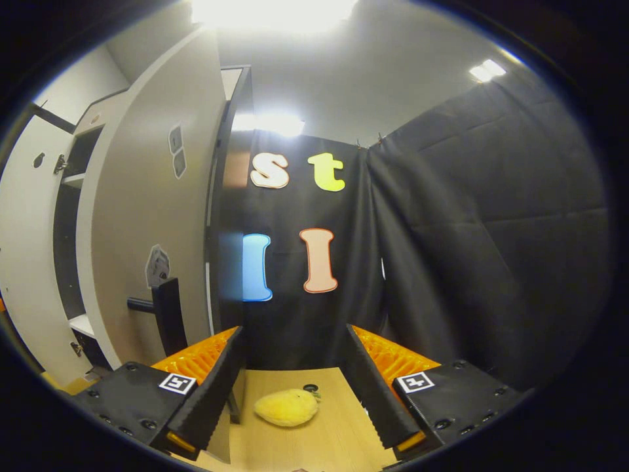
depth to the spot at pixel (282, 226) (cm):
88.9
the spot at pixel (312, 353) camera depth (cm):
84.0
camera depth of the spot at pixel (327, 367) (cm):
85.7
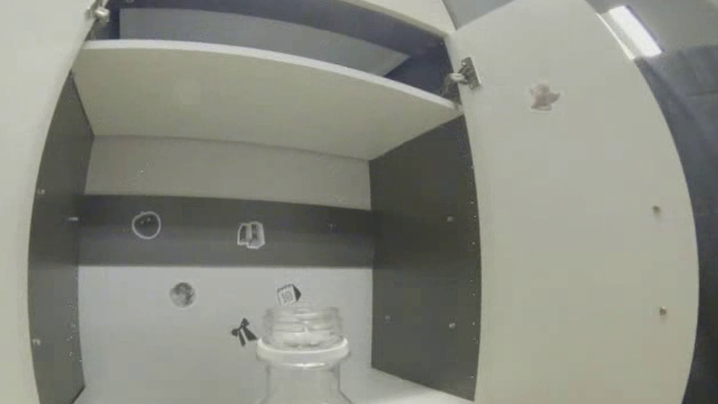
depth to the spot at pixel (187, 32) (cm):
49.7
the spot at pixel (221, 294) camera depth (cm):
53.5
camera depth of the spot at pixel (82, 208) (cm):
44.5
